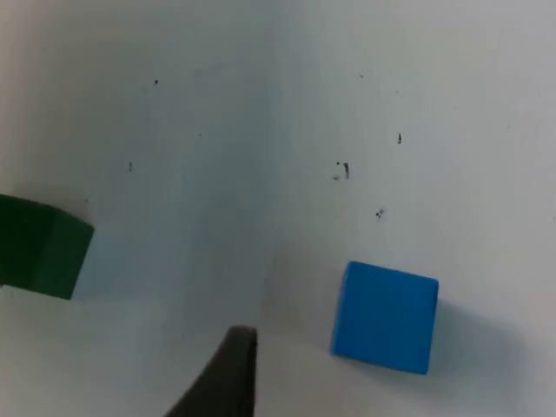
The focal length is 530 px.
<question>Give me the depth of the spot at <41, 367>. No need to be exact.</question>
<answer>I'd estimate 33 centimeters.</answer>
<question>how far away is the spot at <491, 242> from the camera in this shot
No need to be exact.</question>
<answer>I'd say 33 centimeters.</answer>
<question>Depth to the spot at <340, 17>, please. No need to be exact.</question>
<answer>Roughly 38 centimeters from the viewpoint.</answer>
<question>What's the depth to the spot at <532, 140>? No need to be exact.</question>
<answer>Maybe 35 centimeters.</answer>
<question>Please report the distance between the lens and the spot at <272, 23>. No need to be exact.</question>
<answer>Around 39 centimeters.</answer>
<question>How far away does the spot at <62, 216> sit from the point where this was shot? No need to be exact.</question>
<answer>31 centimeters.</answer>
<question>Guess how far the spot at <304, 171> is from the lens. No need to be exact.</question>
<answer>The camera is 35 centimeters from the spot at <304, 171>.</answer>
